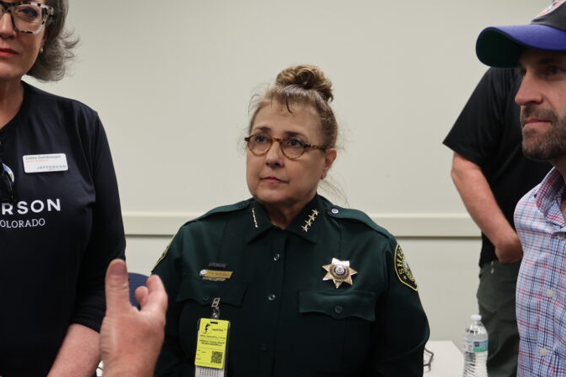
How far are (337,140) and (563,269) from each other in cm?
76

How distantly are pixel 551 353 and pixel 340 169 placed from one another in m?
2.45

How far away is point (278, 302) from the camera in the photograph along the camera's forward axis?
73.3 inches

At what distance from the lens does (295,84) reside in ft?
6.60

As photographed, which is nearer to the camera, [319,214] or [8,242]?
[8,242]

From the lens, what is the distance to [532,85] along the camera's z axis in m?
1.65

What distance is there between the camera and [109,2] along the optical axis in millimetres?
3825

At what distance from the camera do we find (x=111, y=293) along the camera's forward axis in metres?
1.02

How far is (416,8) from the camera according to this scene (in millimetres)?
3883

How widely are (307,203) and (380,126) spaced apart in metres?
2.04

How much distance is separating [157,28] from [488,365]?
2352mm

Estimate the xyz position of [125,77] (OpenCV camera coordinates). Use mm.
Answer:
(-857, -605, 3878)

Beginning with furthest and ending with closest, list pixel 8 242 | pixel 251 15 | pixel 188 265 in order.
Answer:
1. pixel 251 15
2. pixel 188 265
3. pixel 8 242

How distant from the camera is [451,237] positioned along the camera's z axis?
4.02m

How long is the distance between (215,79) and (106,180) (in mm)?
2226

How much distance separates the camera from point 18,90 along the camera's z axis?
66.6 inches

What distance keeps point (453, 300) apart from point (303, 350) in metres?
2.41

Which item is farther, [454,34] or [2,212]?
[454,34]

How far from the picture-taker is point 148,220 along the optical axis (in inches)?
155

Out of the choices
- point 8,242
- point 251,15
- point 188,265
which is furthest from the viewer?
point 251,15

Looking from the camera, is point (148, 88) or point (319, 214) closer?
point (319, 214)

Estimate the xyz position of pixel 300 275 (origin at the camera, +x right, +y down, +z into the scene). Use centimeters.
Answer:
(4, 23, 189)

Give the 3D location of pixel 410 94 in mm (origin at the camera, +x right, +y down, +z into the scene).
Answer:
(679, -505, 3927)
